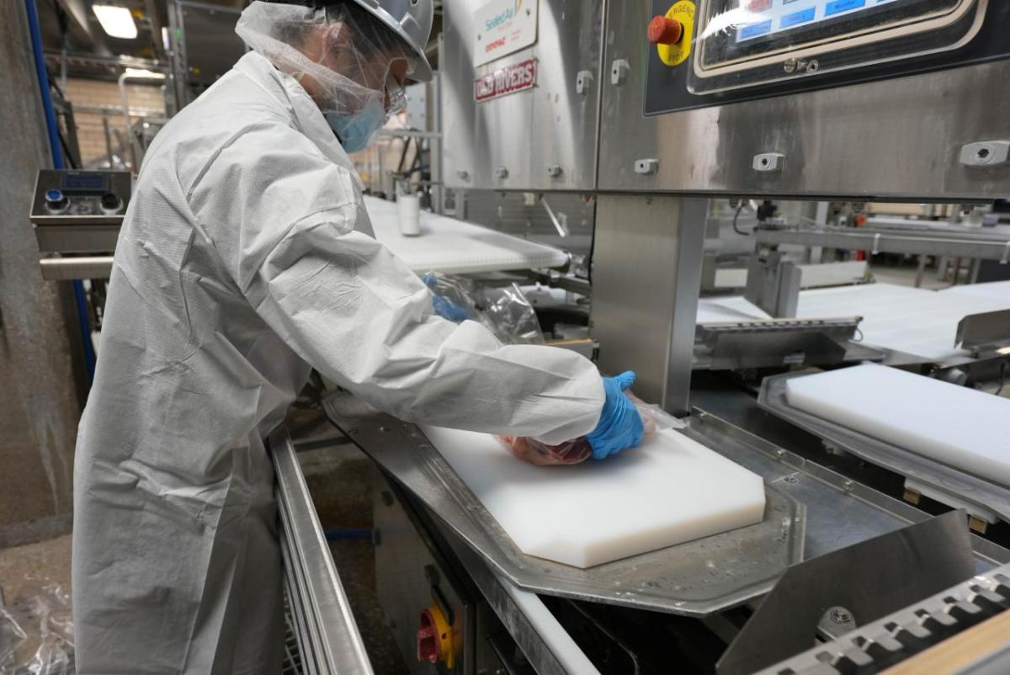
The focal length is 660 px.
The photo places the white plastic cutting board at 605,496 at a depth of 68.0 centimeters.
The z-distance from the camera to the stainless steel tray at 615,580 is 59.1 centimeters.
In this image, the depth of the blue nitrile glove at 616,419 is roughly 73.0 centimeters.
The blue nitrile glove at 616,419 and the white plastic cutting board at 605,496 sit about 9.0 centimeters from each other.
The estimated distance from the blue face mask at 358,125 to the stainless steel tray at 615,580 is 68.9 centimeters.
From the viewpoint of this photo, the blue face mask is 93.0 centimeters away.
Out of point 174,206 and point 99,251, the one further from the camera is point 99,251.
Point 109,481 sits 80.0 centimeters from the camera.
